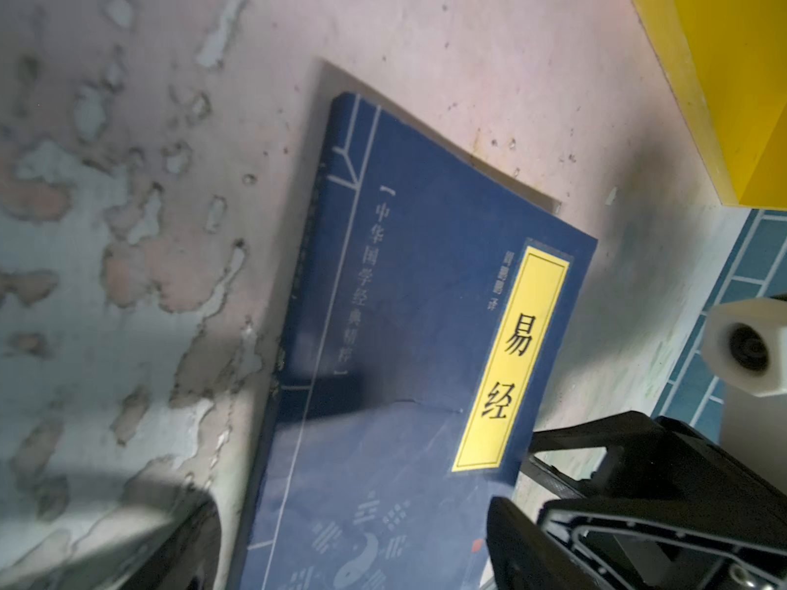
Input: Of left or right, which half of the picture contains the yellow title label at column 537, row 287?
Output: Right.
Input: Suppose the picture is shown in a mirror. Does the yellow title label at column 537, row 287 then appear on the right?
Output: No.
